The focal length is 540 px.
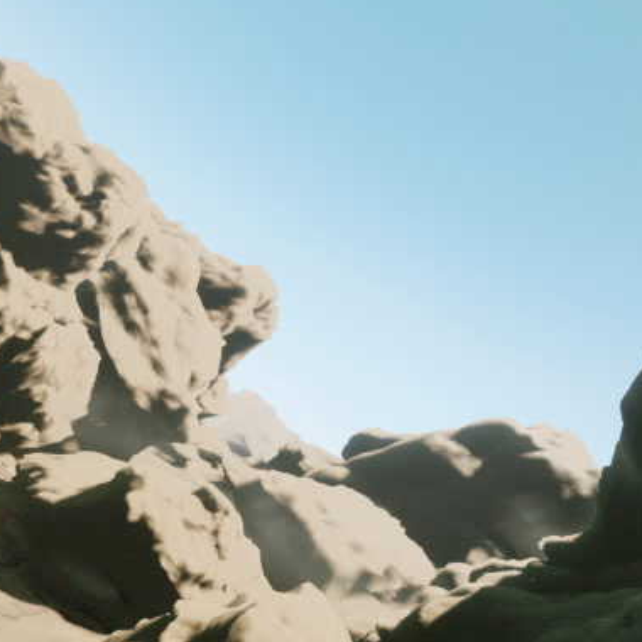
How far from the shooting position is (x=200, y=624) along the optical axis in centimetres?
2991

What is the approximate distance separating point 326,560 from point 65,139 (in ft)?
210

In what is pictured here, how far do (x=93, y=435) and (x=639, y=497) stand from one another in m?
64.1

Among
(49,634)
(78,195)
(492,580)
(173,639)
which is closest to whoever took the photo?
(173,639)

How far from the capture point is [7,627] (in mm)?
29649

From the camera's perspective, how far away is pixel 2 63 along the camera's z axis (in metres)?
64.0

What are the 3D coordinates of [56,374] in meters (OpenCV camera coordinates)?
(-31.44, 6.39, 59.86)

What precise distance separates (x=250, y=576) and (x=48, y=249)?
43.1 meters

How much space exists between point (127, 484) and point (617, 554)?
3875 centimetres

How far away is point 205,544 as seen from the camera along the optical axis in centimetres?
4355

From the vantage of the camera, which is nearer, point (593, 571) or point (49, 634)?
point (49, 634)

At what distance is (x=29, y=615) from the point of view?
32.1 meters

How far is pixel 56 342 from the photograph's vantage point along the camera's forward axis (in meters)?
58.5

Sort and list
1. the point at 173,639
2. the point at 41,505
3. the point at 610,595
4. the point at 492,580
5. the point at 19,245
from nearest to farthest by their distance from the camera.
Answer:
the point at 173,639 < the point at 610,595 < the point at 41,505 < the point at 492,580 < the point at 19,245

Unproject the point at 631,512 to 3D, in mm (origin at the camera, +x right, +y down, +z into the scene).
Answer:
(23464, 15199, 43742)

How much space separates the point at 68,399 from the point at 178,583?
122 feet

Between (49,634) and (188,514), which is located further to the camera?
(188,514)

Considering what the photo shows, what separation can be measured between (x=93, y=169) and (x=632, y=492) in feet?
214

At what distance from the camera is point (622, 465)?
47.3 meters

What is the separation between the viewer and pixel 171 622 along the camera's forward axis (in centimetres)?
2984

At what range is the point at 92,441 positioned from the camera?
72.9 meters

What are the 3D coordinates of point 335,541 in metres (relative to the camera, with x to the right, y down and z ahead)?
(1.75, 31.46, 73.63)

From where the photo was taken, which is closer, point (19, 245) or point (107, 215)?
point (19, 245)
